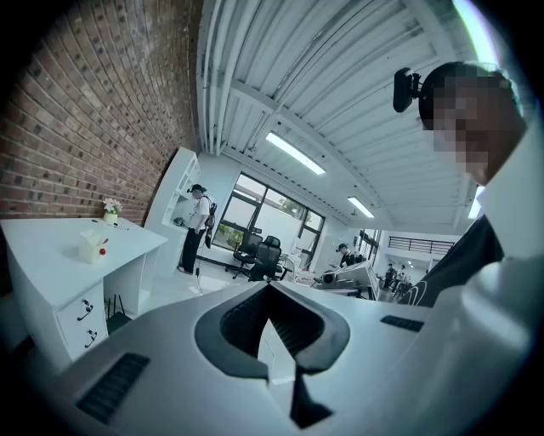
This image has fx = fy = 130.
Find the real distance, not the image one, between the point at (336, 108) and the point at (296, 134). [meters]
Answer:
Roughly 0.808 m.
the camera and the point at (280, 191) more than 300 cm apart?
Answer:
Yes
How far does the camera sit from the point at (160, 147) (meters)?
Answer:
Looks like 1.141 m.
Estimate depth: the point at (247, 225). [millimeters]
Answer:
I'd estimate 3549 mm.
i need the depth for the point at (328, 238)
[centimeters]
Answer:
I'd say 426.5 cm.
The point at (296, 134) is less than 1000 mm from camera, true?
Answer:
No
